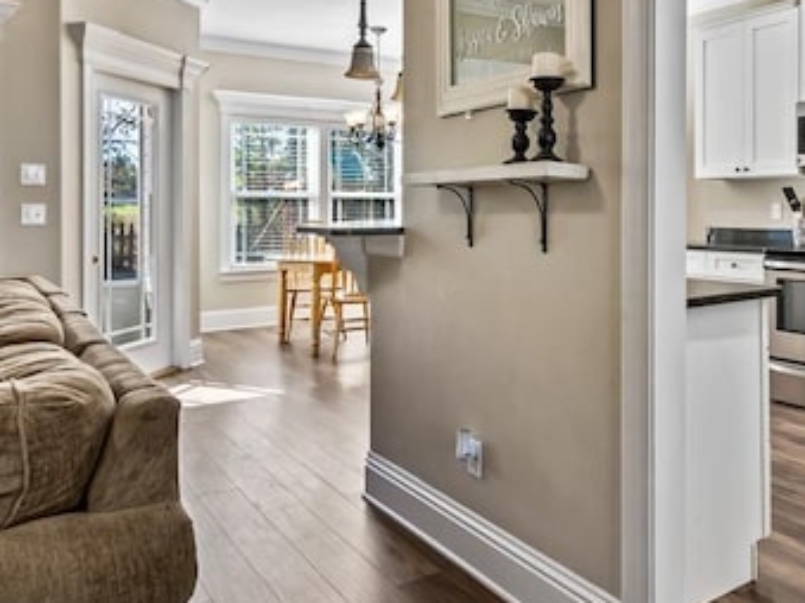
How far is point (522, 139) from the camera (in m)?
2.141
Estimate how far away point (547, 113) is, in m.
2.043
